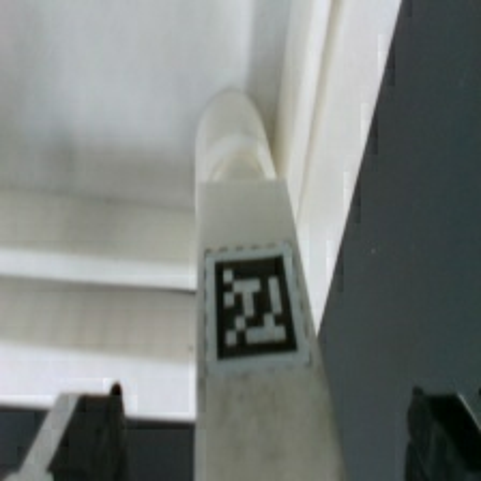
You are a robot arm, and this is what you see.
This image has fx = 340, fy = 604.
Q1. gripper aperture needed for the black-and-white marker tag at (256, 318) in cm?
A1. 2.6 centimeters

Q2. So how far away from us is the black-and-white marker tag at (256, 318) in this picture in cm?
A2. 9.1 centimeters

